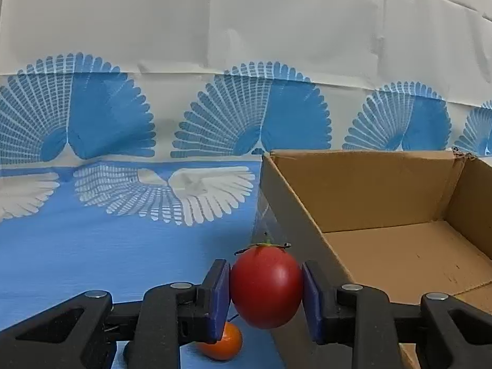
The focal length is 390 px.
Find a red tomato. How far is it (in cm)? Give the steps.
Location: (266, 279)
Opposite edges: (266, 244), (266, 328)
Apparent span = 328 - 244 = 84 px
Real span: about 3.2 cm
Distance = focal length * real span / apparent span = 390 * 3.2 / 84 = 14.9 cm
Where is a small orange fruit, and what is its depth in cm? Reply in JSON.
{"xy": [227, 353], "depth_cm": 30.7}
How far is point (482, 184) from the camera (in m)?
0.446
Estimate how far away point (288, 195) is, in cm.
31.6
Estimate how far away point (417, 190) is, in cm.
46.6
